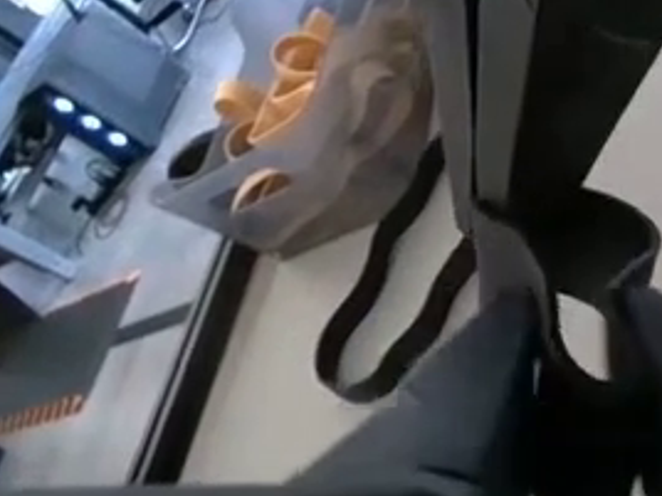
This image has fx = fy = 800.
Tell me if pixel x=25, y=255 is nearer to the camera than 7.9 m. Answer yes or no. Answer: Yes
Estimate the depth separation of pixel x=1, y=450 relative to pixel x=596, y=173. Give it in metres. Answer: 2.63 m
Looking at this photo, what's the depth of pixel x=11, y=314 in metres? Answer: 3.37 m
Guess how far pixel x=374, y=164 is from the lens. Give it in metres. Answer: 0.45 m
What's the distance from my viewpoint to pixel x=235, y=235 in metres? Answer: 0.49 m
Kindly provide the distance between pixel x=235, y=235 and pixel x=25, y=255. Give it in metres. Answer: 3.03 m
